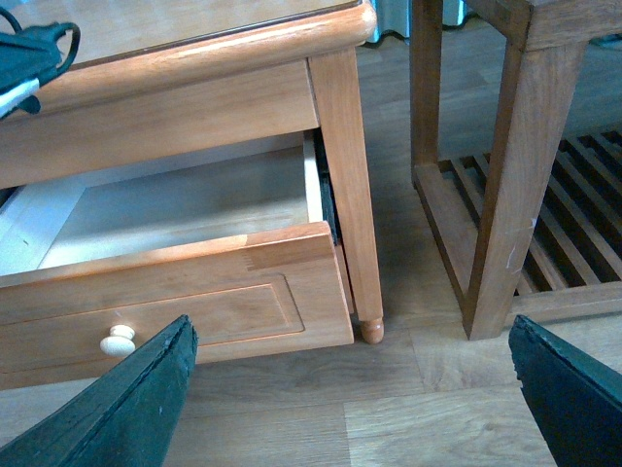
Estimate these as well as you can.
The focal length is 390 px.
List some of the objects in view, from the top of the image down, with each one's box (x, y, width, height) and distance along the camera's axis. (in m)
1. wooden cabinet with drawer: [0, 0, 383, 387], 0.526 m
2. brown wooden slatted rack: [410, 0, 212, 340], 0.477 m

